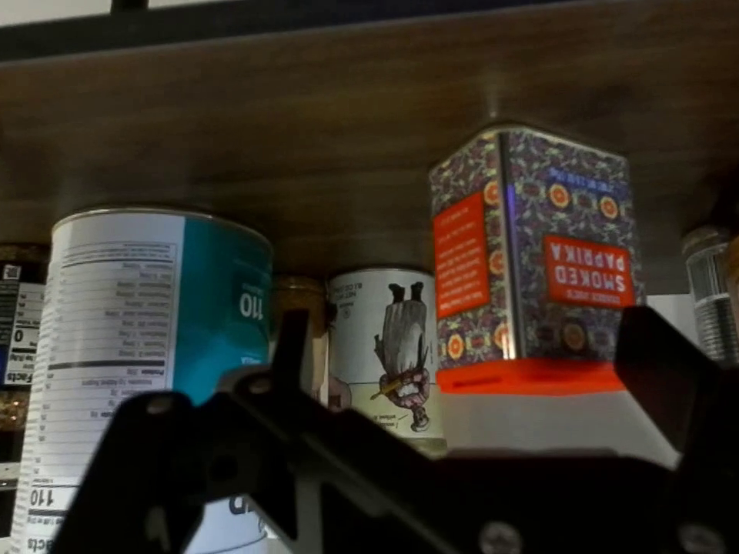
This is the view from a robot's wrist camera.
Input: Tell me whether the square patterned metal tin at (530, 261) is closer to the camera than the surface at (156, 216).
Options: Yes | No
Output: Yes
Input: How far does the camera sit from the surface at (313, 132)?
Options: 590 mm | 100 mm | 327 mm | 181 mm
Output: 181 mm
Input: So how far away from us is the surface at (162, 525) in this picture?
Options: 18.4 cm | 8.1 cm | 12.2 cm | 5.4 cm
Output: 8.1 cm
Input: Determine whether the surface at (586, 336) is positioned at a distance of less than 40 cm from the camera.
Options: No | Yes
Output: Yes
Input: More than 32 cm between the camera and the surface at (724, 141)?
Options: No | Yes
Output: No
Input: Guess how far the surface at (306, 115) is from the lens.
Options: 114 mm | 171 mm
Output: 171 mm
